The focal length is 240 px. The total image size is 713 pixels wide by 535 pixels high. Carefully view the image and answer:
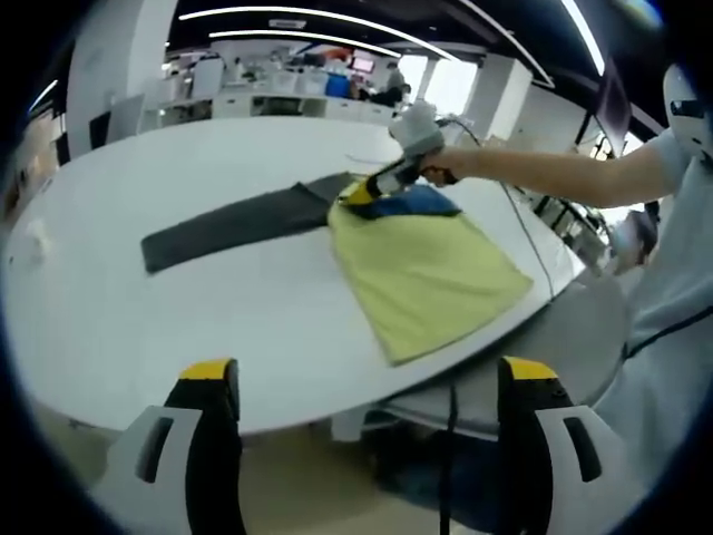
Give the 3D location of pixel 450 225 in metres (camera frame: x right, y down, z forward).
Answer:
(0.187, -0.080, 0.493)

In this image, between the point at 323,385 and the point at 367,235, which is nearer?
the point at 323,385

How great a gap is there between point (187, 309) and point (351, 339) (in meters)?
0.195

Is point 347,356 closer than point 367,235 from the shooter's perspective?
Yes

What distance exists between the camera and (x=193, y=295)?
0.742ft

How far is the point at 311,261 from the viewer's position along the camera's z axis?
31.8cm

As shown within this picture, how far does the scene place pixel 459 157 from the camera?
0.303 meters

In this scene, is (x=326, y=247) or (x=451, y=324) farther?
(x=326, y=247)

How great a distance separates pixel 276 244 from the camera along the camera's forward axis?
32.5 centimetres

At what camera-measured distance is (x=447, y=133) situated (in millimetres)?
2346

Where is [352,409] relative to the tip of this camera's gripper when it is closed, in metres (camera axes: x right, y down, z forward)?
(-0.010, 0.089, 0.068)

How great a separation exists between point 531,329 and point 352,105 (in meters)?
2.587

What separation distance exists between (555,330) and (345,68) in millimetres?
6151

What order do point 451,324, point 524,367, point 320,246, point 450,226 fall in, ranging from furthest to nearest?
point 450,226, point 320,246, point 451,324, point 524,367

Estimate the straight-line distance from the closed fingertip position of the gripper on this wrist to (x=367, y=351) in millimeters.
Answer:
126

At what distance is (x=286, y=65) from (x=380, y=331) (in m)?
6.227

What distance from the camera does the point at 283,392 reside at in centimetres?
18.7

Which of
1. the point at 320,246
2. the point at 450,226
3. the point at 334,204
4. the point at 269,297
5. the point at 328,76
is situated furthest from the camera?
the point at 328,76

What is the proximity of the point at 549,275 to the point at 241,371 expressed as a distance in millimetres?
658

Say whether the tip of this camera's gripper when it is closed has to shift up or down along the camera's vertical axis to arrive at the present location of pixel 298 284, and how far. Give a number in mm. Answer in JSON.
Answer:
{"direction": "up", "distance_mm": 22}

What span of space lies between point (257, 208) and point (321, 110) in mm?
2407

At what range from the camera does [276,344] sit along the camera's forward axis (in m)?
0.220

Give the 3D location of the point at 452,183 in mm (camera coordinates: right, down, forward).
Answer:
(139, -125, 344)

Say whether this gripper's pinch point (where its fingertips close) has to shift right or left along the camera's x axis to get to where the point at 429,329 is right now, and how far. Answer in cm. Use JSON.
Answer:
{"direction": "right", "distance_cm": 8.2}

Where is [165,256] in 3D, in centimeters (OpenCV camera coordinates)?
(-28.5, -0.7, 24.7)

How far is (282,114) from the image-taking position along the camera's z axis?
2.713 m

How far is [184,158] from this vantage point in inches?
18.41
